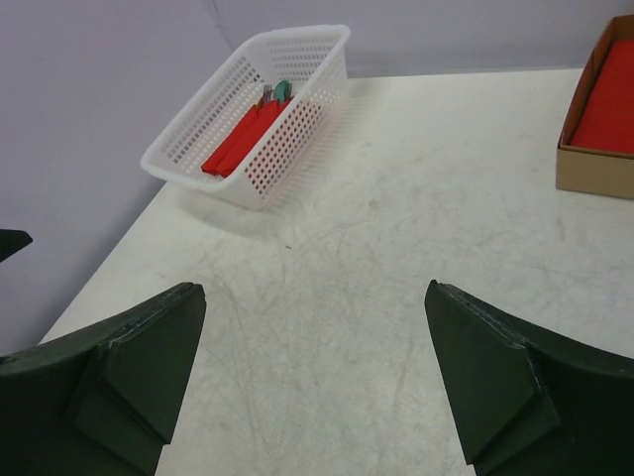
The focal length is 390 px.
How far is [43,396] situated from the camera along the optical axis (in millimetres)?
64

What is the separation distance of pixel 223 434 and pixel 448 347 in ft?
1.232

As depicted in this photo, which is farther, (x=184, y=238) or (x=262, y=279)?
(x=184, y=238)

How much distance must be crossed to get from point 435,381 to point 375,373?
0.192 ft

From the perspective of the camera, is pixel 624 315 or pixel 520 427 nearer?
pixel 520 427

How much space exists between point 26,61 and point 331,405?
0.680m

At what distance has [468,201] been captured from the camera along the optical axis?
1.483 ft

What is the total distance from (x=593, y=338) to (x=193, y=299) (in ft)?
1.104

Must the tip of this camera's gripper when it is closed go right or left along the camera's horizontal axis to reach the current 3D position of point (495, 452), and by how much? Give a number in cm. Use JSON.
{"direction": "right", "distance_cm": 4.7}

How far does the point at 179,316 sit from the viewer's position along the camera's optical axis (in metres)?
0.126

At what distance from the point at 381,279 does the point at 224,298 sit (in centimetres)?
22.4

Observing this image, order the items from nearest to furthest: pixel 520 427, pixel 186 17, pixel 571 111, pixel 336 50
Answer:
pixel 520 427, pixel 571 111, pixel 336 50, pixel 186 17

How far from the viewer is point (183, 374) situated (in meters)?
0.130

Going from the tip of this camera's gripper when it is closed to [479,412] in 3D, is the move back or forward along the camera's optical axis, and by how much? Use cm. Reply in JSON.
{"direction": "back", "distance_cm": 4.6}

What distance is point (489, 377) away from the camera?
9.7cm

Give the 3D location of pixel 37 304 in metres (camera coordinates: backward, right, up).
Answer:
(-0.692, -0.499, -0.122)

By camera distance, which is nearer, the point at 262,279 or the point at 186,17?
the point at 262,279

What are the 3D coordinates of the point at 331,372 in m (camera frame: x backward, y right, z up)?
(-0.409, 0.017, -0.142)

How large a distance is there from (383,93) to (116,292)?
56.1 centimetres

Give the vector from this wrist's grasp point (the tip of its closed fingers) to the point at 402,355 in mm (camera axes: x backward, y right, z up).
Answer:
(-236, 90, -99)

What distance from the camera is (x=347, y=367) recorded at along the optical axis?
1.328 feet

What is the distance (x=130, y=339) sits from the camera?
93 millimetres

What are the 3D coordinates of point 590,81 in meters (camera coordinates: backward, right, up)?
(-0.422, 0.302, 0.169)

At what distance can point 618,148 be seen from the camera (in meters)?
0.372

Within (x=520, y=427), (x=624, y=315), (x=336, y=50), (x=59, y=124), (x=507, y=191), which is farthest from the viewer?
(x=59, y=124)

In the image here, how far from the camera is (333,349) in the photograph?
1.390ft

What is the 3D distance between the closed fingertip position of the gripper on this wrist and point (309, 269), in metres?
0.352
